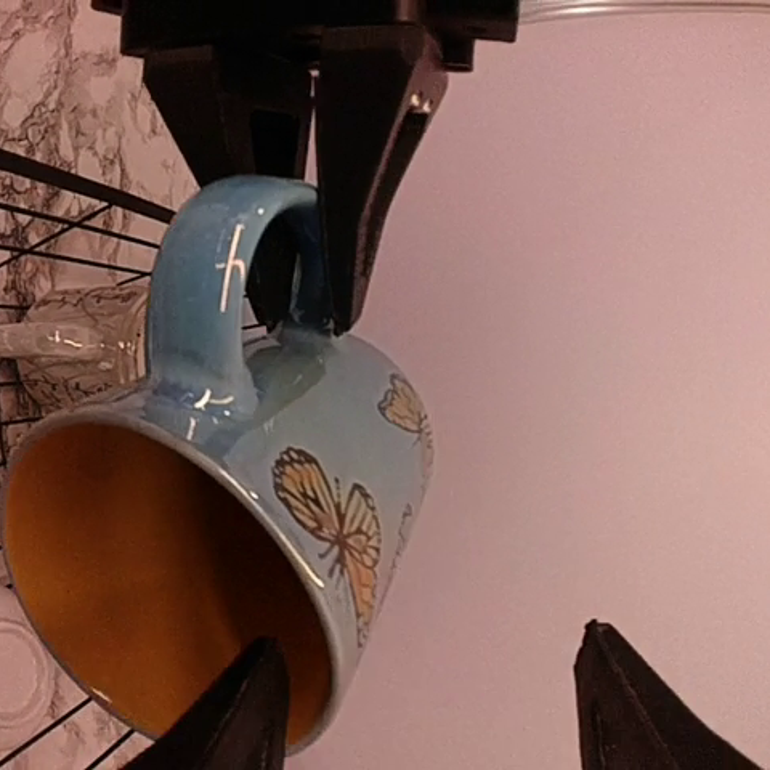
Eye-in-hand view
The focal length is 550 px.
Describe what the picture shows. Black gripper fingers hold a tilted light-blue mug with butterflies on the outside and an orange inside, with a black wire rack and clear glassware behind it on the left.
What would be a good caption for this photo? A black gripper holds a blue butterfly mug by its handle.
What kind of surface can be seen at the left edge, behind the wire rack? A marble-patterned surface
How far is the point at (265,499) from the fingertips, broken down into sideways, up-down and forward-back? Left by 0.026 m, up by 0.036 m and forward by 0.002 m.
